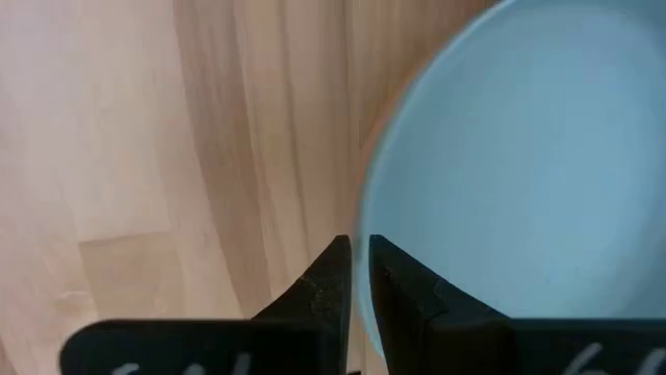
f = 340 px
Question: the camera and the spot at pixel (278, 206) more than 0.1 m apart? True or false?
Answer: true

Question: The spot at pixel (216, 182) and the spot at pixel (278, 206): distance?
Answer: ~0.037 m

Question: Estimate how far from the lens the spot at pixel (252, 310) is.
Answer: ~0.211 m

Question: What is the depth value of the spot at pixel (216, 182)?
Answer: ~0.187 m

Question: Tell me how far into the scene the spot at pixel (621, 228) sits, measured from the camera.
Answer: ~0.209 m

Question: Report the depth value at the spot at pixel (289, 206).
Answer: ~0.199 m

Question: At what distance from the camera does the spot at pixel (226, 157) appear?
Answer: ~0.185 m

Question: Distance from the spot at pixel (252, 310) to the spot at pixel (564, 274)?
Answer: ~0.198 m

